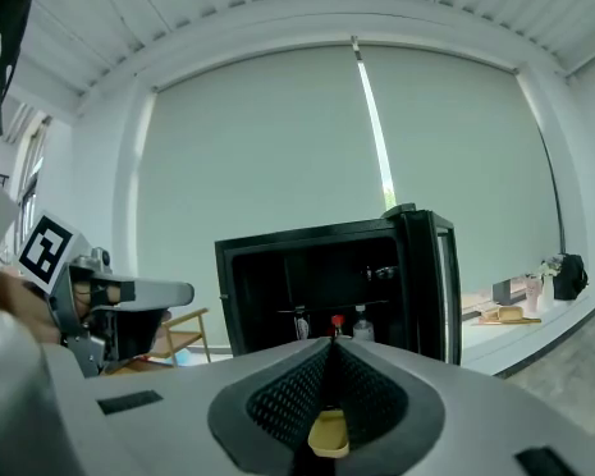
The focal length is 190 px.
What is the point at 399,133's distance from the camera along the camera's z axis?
3.403 ft

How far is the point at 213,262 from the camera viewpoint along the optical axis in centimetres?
119.8

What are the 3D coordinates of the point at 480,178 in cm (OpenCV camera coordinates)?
(124.7, -42.4, 93.9)

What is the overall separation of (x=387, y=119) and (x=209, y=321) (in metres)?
1.755

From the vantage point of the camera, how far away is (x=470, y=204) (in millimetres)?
947

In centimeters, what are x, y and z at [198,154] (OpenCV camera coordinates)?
(-69.7, -56.9, 125.2)

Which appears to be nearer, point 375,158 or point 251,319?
point 251,319

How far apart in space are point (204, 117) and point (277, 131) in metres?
0.615

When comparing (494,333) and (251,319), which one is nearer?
(251,319)

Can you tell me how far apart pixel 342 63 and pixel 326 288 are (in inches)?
61.56

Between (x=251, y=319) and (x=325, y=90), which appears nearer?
(x=251, y=319)

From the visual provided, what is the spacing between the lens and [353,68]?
1102 mm

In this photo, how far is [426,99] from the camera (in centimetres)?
101.9

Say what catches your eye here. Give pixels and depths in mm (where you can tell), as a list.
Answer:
- red-capped bottle (335,324): 432 mm
- clear bottle (364,321)

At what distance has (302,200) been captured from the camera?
3.665 feet

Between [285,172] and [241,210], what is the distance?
13.92 inches

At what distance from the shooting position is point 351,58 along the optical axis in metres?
1.111

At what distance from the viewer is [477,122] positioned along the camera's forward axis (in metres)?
0.951
